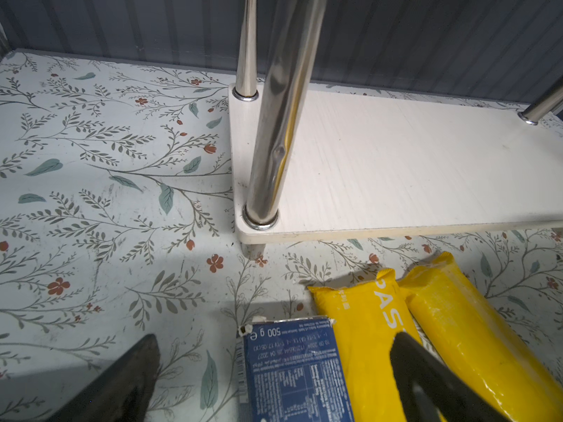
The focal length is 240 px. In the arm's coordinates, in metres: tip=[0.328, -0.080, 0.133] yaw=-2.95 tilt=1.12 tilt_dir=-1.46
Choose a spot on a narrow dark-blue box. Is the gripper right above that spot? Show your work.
Narrow dark-blue box: pixel (292, 387)
Spot straight below the gripper: (253, 368)
Error right in the picture ≈ 0.027 m
Error up in the picture ≈ -0.010 m
Picture right, in the arm's axes = (cos(yaw), sin(yaw)) = (cos(-2.95), sin(-2.95)) = (-0.982, -0.190)
Picture up, in the arm's axes = (-sin(yaw), cos(yaw)) = (0.190, -0.982)
Move = error right * picture right + error up * picture up = 0.027 * (-0.982, -0.190) + (-0.010) * (0.190, -0.982) = (-0.028, 0.005) m
Goal = tip + move = (0.328, -0.080) + (-0.028, 0.005) = (0.300, -0.075) m
Distance to move = sqrt((-0.028)^2 + 0.005^2) = 0.028 m
Lined up (within 0.02 m)? 0.028 >= 0.02, so no
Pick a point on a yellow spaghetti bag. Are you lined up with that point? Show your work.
Yellow spaghetti bag: pixel (487, 355)
Spot straight below the gripper: (253, 368)
Error right in the picture ≈ 0.198 m
Error up in the picture ≈ 0.011 m
Picture right, in the arm's axes = (cos(yaw), sin(yaw)) = (cos(-2.95), sin(-2.95)) = (-0.982, -0.190)
Picture up, in the arm's axes = (-sin(yaw), cos(yaw)) = (0.190, -0.982)
Move = error right * picture right + error up * picture up = 0.198 * (-0.982, -0.190) + 0.011 * (0.190, -0.982) = (-0.192, -0.048) m
Goal = tip + move = (0.328, -0.080) + (-0.192, -0.048) = (0.136, -0.128) m
Distance to move = sqrt((-0.192)^2 + (-0.048)^2) = 0.198 m
Lined up (within 0.02 m)? 0.198 >= 0.02, so no
